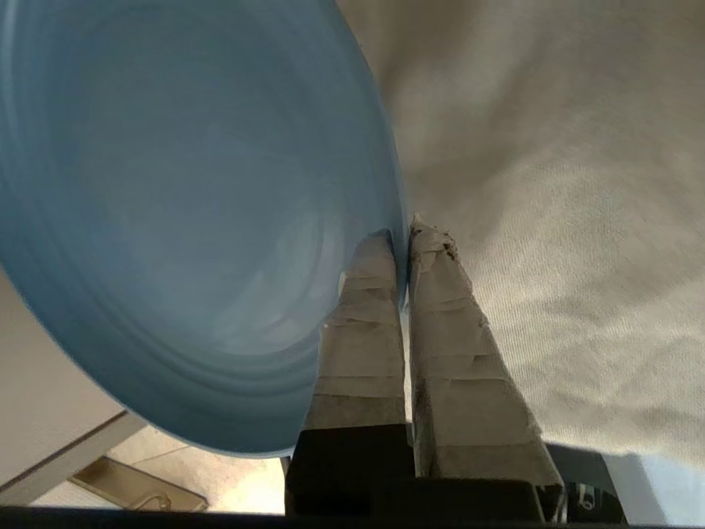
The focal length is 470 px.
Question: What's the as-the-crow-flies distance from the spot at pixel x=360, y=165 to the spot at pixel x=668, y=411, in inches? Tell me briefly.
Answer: The distance is about 5.0 in.

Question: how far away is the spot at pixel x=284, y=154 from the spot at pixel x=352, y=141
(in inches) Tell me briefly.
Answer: approx 1.2 in

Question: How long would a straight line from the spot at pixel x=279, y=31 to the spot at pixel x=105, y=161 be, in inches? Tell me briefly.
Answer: approx 4.0 in

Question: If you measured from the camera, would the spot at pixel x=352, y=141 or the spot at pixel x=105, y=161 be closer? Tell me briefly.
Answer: The spot at pixel x=352, y=141 is in front.

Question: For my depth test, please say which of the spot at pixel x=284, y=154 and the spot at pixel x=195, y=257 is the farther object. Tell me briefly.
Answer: I think the spot at pixel x=195, y=257.

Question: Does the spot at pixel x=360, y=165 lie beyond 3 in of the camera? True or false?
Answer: True

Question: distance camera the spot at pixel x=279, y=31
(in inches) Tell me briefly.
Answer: Around 5.5 in.

